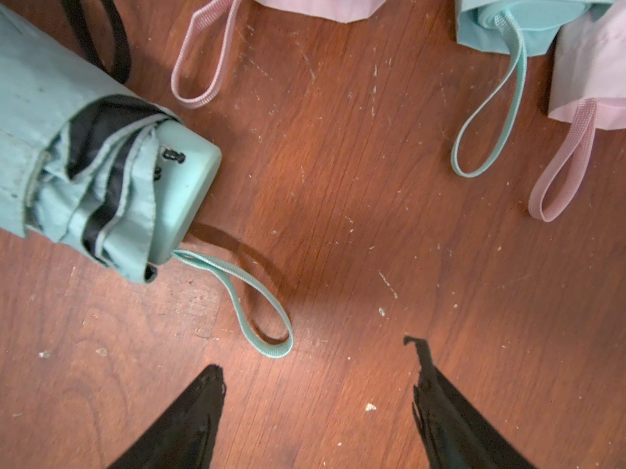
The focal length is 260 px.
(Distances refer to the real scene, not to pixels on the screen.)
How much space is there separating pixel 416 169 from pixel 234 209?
99 mm

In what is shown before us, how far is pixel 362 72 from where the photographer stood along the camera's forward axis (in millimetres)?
132

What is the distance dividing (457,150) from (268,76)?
103 millimetres

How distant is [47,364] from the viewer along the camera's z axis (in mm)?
136

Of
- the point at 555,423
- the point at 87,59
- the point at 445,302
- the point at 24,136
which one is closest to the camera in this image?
the point at 24,136

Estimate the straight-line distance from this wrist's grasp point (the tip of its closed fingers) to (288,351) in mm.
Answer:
49

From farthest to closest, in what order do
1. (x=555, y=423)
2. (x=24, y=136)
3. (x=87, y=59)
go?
(x=555, y=423) > (x=87, y=59) > (x=24, y=136)

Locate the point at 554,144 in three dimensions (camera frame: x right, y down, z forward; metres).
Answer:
(0.143, -0.050, 0.148)

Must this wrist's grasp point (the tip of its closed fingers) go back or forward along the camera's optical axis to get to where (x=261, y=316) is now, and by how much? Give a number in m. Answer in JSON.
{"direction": "forward", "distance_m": 0.048}

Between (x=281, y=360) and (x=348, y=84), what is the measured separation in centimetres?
14.2

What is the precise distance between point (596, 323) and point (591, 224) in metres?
0.064

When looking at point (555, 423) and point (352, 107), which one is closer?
point (352, 107)

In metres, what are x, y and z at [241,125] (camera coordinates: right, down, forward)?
(-0.035, -0.050, 0.131)

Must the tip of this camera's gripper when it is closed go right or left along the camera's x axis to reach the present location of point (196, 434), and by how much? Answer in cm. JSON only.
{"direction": "left", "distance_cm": 3.9}

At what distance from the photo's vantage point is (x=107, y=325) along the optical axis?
136 mm

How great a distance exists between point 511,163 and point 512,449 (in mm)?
139

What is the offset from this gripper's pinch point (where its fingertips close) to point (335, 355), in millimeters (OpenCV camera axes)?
(8, 14, 55)

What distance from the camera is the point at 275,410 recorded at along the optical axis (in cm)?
15.1

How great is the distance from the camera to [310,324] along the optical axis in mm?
147

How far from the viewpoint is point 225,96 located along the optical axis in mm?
128

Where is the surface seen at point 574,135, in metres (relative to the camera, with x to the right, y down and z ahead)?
(0.141, -0.050, 0.134)

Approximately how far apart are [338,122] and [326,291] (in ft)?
0.276

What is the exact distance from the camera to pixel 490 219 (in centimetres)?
15.0

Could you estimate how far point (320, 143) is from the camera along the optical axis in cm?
13.5

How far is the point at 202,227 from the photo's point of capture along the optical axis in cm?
13.4

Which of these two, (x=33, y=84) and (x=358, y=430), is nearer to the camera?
(x=33, y=84)

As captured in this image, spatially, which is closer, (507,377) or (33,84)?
(33,84)
